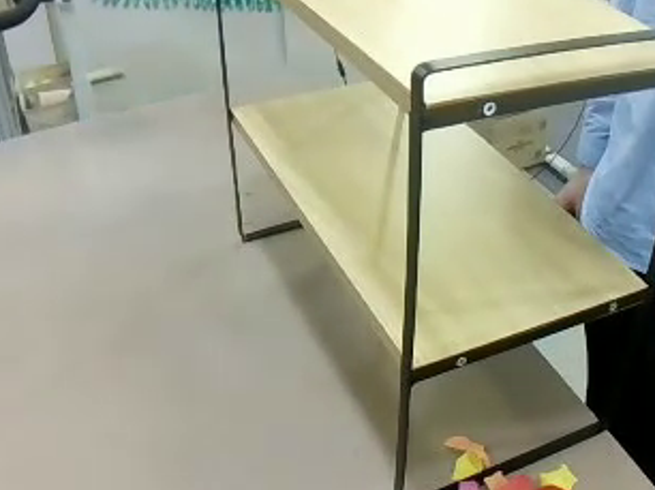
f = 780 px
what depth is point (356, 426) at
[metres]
~0.638 metres.

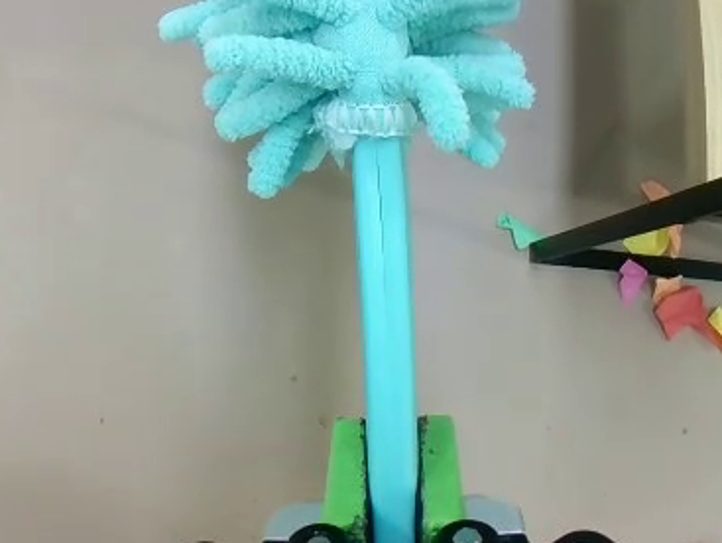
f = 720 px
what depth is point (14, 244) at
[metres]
~0.361 metres.

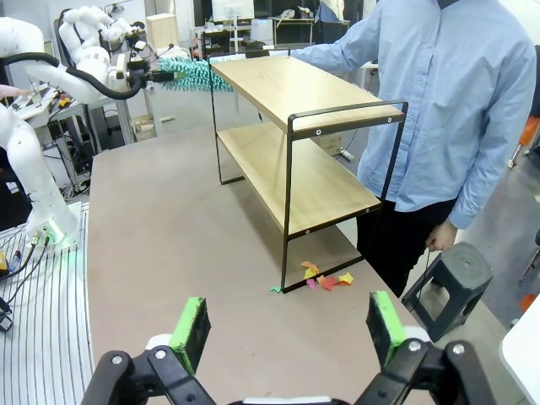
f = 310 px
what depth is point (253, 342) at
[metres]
~0.506 metres.

